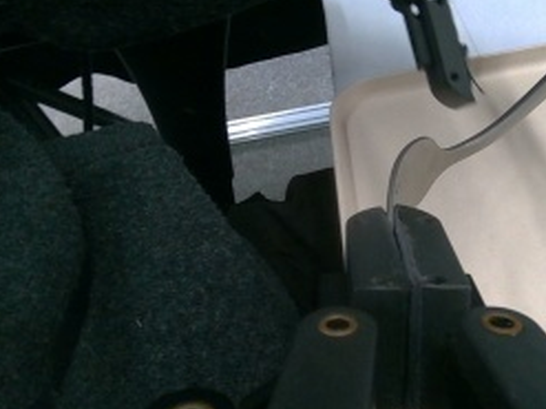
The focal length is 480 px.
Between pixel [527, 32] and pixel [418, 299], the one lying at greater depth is pixel [527, 32].
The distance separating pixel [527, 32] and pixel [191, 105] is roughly 288 mm.
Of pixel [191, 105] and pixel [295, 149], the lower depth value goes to pixel [191, 105].
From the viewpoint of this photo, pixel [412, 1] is 176 mm away.
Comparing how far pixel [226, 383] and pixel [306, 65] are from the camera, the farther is pixel [306, 65].
